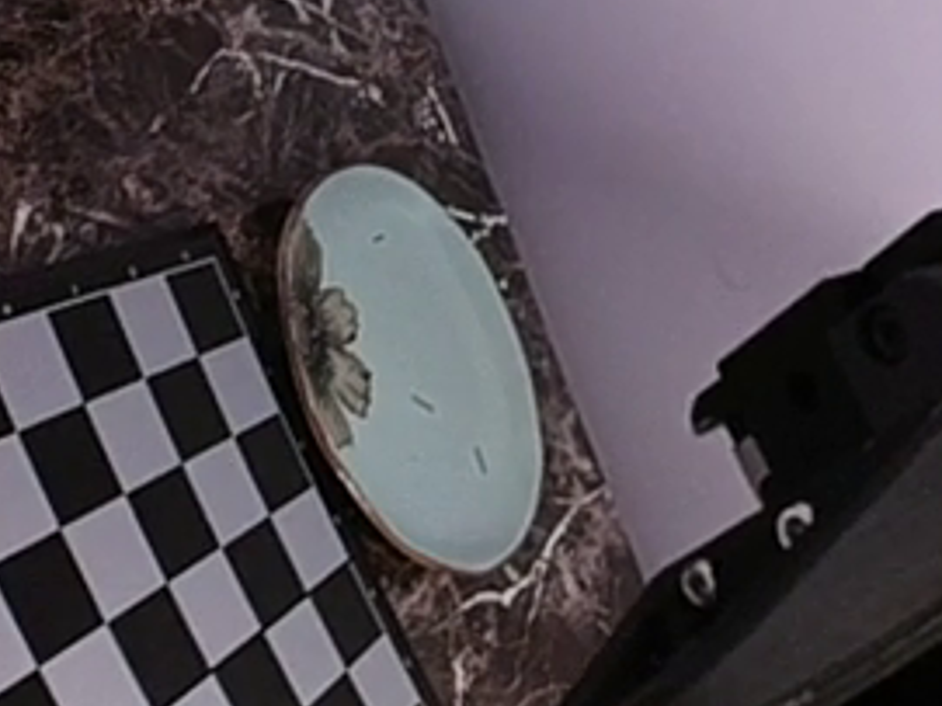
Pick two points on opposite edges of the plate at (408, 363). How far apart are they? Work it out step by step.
Physical size: about 19.3 cm
Edges: (332, 174), (490, 568)
Size in the image = sqrt((490 - 332)^2 + (568 - 174)^2) = 424 px
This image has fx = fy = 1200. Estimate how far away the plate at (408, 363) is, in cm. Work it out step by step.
Distance = focal length * physical size / size in the image = 1200 * 19.3 / 424 = 54.6 cm
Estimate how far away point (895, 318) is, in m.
0.14
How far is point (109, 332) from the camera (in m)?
0.37
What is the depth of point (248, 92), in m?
0.53
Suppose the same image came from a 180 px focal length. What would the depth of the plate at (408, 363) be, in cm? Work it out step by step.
Distance = focal length * physical size / size in the image = 180 * 19.3 / 424 = 8.2 cm
